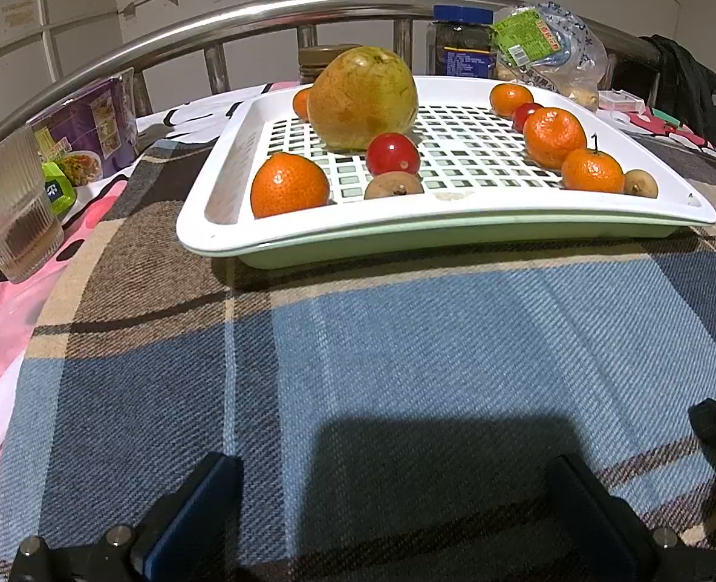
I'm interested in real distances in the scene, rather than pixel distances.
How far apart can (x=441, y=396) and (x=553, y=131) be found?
18.6 centimetres

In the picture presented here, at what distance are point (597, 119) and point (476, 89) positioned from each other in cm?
12.1

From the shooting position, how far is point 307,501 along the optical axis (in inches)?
3.82

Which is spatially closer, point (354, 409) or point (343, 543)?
point (343, 543)

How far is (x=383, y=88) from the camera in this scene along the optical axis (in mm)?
196

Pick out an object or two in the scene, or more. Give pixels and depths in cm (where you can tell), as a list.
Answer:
- metal rail (155, 41)
- large yellow-green pear (363, 97): 19.9 cm
- white slotted tray (458, 216): 13.8 cm
- ribbed glass (7, 213)

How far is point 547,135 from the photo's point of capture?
20.0cm

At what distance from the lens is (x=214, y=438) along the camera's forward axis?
4.46 inches

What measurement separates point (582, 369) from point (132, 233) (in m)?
0.248

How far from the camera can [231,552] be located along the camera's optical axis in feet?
0.280

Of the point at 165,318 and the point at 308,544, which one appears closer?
the point at 308,544

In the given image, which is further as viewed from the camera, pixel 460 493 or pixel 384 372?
pixel 384 372

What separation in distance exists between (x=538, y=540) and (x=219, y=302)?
0.155 m

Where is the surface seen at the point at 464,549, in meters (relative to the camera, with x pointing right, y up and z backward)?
(0.029, -0.072, -0.083)

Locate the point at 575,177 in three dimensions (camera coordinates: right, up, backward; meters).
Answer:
(0.119, 0.068, -0.177)

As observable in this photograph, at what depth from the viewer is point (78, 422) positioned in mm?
117

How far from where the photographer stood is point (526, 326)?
13.9cm

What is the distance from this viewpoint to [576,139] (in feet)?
0.636
